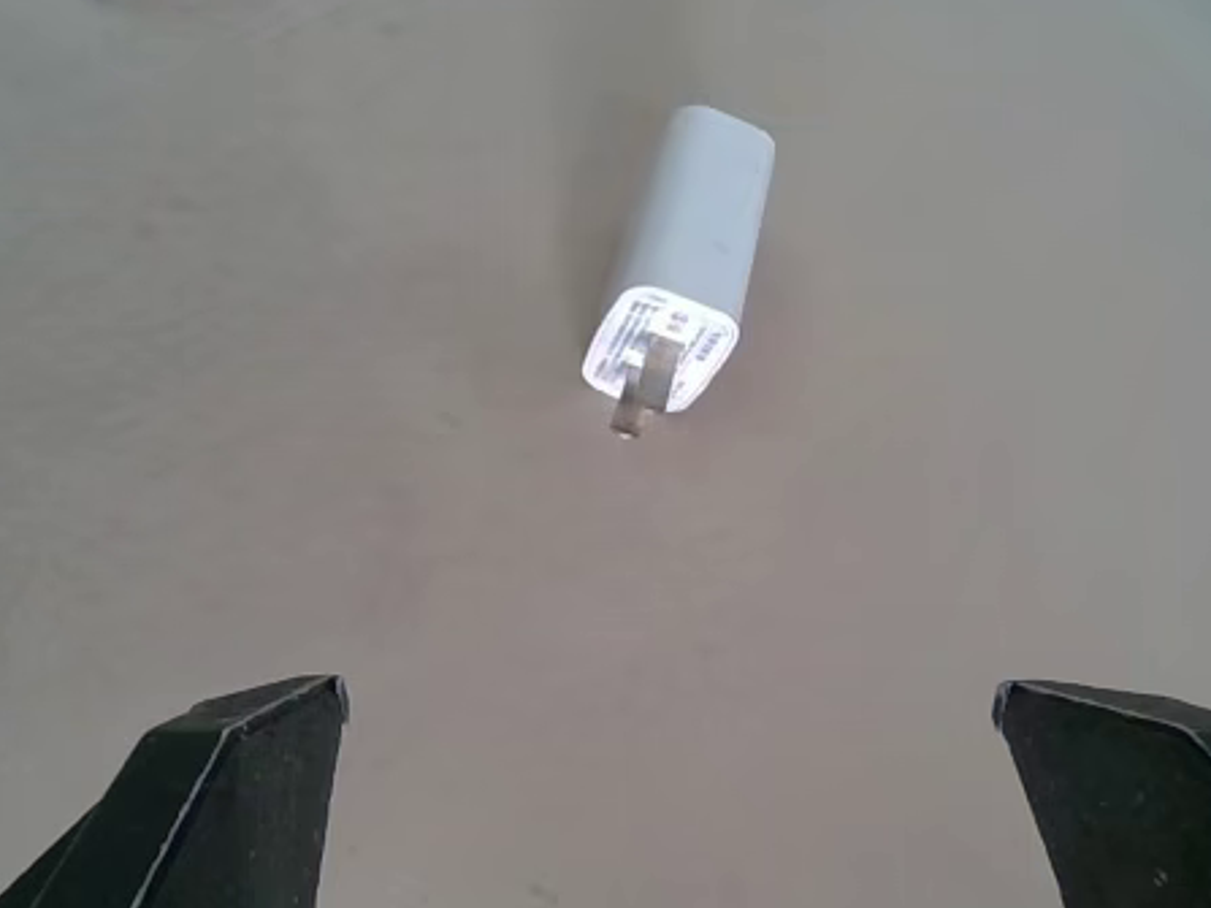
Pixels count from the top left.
Question: What's the end-to-end length of the charger? No need to be exact. Tell me briefly.
Answer: Estimated 64mm.

Question: The charger — how wide is it in reality? No need to be exact. Tell me briefly.
Answer: Probably around 24mm.

Question: What's the range from the camera to the charger? No need to be exact. Tell me briefly.
Answer: About 199mm from the camera.

